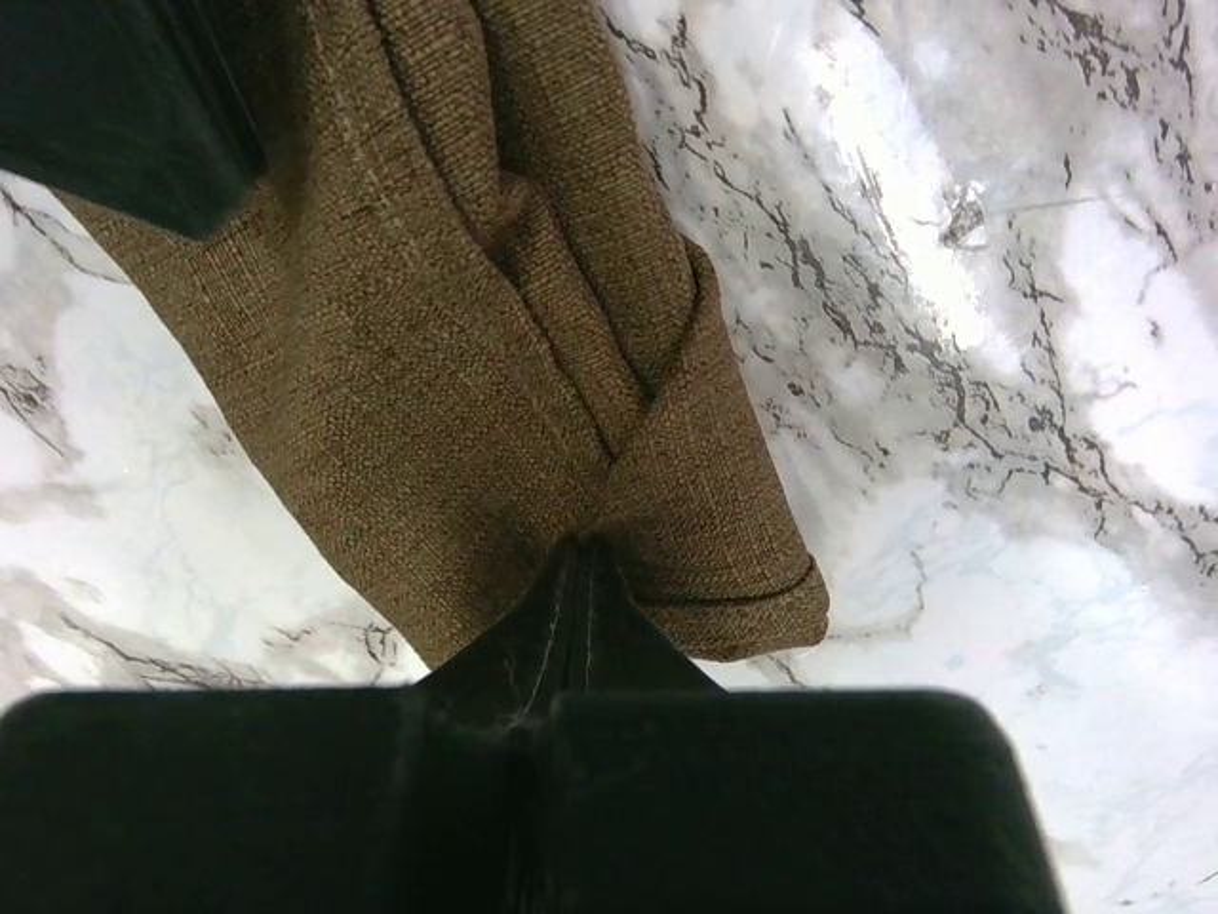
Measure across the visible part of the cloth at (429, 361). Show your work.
Physical span: about 8.6 cm
Edge pixels: (244, 446), (688, 244)
Apparent span = sqrt((688 - 244)^2 + (446 - 244)^2) = 488 px
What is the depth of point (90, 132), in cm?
7.9
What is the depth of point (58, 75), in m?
0.073
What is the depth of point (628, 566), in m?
0.140
